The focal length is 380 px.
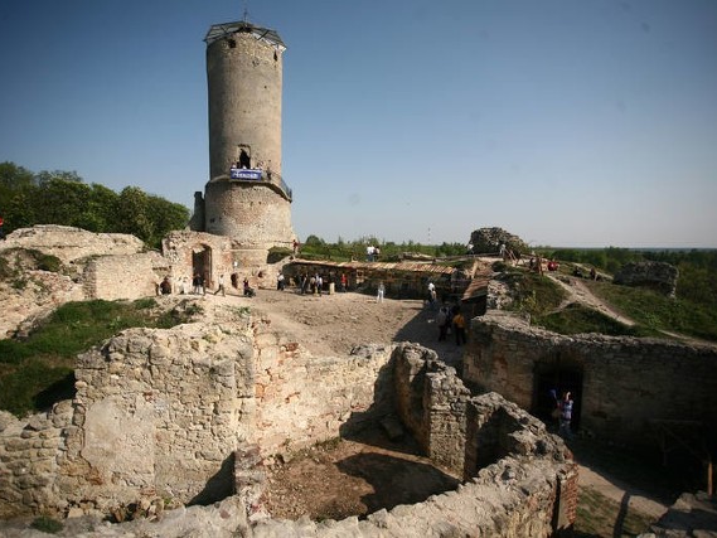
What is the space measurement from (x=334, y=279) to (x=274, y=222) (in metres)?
7.43

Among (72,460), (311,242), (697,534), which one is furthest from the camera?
(311,242)

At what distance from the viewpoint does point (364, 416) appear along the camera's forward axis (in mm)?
8597

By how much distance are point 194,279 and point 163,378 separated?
14.6 metres

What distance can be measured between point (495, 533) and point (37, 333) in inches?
451

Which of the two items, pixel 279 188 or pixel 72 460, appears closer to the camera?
pixel 72 460

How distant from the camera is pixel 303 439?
25.3 feet

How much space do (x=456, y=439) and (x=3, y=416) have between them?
24.5 ft

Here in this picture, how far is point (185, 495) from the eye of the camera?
19.8 ft

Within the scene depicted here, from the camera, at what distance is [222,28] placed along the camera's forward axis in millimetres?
26784

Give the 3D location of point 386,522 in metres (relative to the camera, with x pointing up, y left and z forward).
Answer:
(-2.81, -0.30, 4.28)

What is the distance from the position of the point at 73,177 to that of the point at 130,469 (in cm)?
4489

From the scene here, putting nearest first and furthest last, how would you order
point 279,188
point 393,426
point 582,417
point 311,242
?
point 393,426
point 582,417
point 279,188
point 311,242

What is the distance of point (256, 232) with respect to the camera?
27493 mm

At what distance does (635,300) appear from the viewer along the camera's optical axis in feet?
50.4

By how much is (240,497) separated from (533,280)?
595 inches

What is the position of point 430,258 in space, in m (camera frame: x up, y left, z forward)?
(0.76, -5.48, 29.58)

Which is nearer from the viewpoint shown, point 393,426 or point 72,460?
point 72,460

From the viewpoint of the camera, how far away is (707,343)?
11554 millimetres

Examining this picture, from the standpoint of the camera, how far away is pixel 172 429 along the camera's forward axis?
593cm

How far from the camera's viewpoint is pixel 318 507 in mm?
6175

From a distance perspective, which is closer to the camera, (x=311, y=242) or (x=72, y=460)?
(x=72, y=460)

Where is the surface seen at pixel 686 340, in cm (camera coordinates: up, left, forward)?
(-205, -931, 1112)
